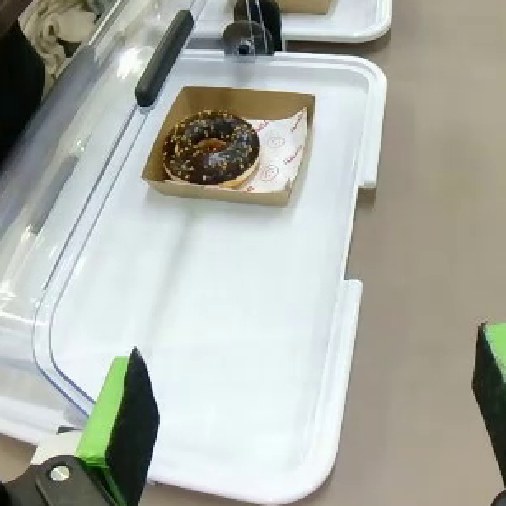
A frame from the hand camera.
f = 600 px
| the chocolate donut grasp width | 93 mm. |
